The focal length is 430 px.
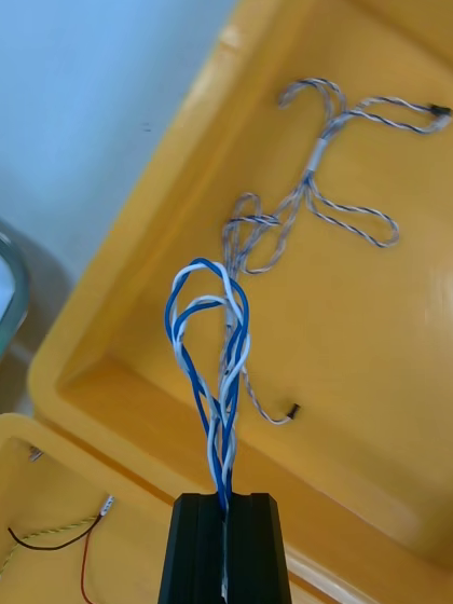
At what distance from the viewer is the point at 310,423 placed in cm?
29.2

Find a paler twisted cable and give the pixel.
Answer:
[310, 188]

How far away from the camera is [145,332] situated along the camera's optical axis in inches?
11.48

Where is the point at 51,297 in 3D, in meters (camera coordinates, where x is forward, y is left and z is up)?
(0.296, 0.122, 0.003)

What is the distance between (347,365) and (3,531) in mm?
300

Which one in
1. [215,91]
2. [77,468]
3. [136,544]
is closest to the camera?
[215,91]

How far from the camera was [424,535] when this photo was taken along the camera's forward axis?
30.2 centimetres

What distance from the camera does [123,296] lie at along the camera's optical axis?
0.269 meters

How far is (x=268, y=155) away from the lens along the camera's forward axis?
0.257 meters

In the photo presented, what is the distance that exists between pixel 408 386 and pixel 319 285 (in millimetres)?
90

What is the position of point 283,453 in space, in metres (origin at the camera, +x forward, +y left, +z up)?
(0.299, -0.040, -0.107)

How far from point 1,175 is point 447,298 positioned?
0.300 metres

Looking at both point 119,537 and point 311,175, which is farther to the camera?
point 119,537

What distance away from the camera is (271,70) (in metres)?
0.245

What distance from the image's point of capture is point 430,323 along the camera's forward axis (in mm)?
270

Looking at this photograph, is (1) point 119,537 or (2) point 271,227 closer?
(2) point 271,227

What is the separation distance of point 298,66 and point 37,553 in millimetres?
402

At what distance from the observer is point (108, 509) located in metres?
0.321
